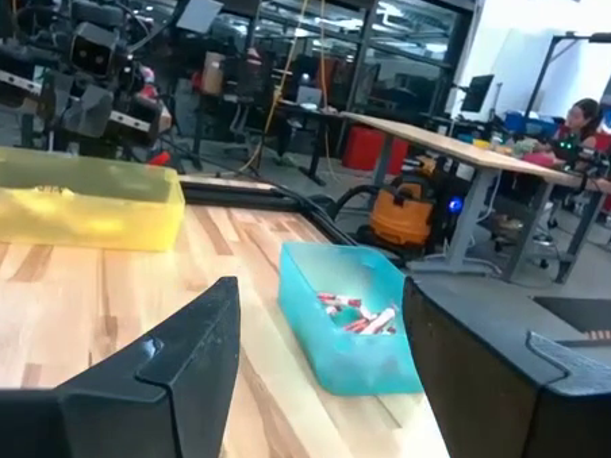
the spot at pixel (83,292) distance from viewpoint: 17.0 inches
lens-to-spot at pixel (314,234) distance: 29.7 inches
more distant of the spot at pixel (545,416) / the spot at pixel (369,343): the spot at pixel (369,343)
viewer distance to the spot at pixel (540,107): 168.4 inches
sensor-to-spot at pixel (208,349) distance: 2.9 inches
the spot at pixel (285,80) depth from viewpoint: 173.9 inches
